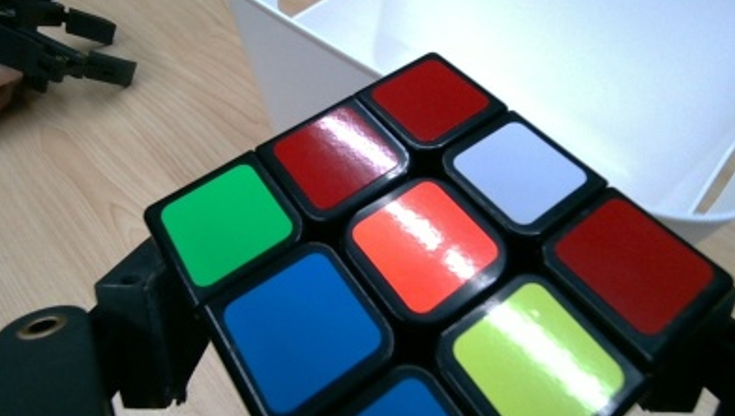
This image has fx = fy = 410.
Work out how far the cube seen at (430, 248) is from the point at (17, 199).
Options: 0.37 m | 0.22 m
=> 0.37 m
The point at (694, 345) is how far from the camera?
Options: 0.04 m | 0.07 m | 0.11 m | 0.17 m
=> 0.07 m
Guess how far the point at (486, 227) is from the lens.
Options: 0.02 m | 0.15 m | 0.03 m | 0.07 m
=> 0.07 m
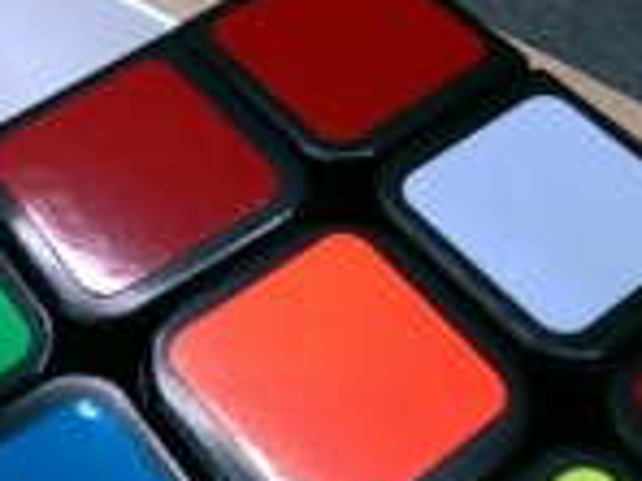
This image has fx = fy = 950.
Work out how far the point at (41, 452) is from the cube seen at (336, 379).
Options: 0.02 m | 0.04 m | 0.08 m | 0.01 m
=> 0.02 m
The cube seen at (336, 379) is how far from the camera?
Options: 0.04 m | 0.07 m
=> 0.07 m
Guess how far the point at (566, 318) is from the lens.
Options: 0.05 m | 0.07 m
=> 0.07 m
